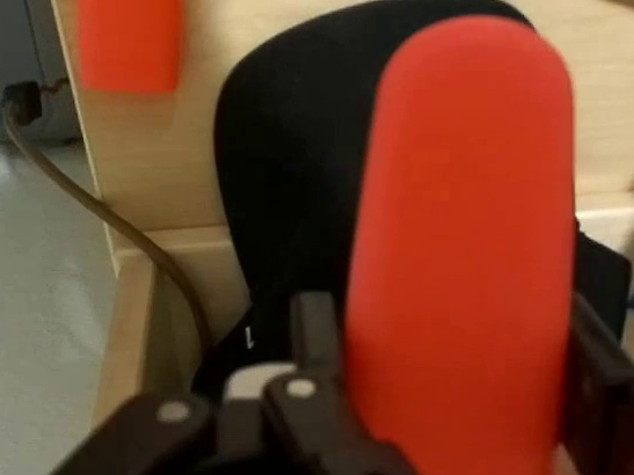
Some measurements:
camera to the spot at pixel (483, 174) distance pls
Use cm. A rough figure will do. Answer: 15 cm.
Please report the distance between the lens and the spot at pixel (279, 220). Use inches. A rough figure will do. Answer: 15 in.
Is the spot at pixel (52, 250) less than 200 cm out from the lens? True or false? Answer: True.
